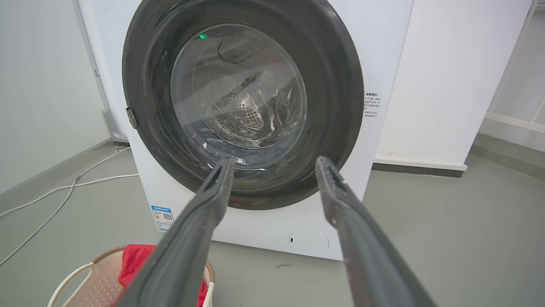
(1) Tell me how far it is between point (459, 134) and point (486, 135). I need it in m. A rough figure will do.
Solution: 0.40 m
(2) How far is it from point (316, 48) over to point (76, 27)? I need it in m. A rough figure will do.
Solution: 1.33 m
(3) Determine whether point (309, 26) or point (76, 27) is closer to the camera.
Solution: point (309, 26)
(4) Looking at this photo, what's the depth of point (316, 48)? I need it in m. A rough figure will do.
Solution: 0.34 m
(5) From the camera's point of view, is point (326, 151) more than 0.2 m away? Reply YES or NO.
Solution: YES
